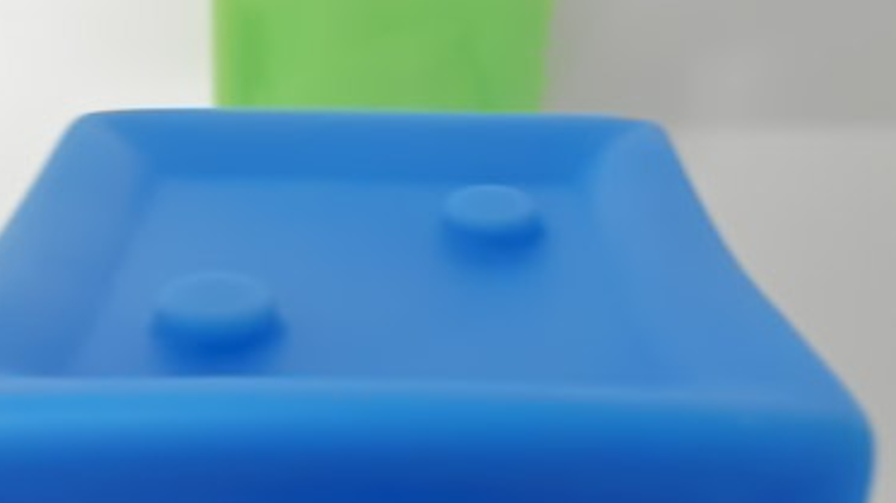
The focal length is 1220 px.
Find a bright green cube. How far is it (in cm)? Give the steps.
Location: (422, 18)
Edges: (214, 10), (547, 16)
Apparent span = √((547 − 214)² + (16 − 10)²) = 333 px
Real span ≈ 5.1 cm
Depth = focal length × real span ÷ apparent span = 1220 × 5.1 ÷ 333 = 18.7 cm
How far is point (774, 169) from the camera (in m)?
0.248
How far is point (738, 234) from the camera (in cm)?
25.2
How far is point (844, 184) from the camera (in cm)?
24.9
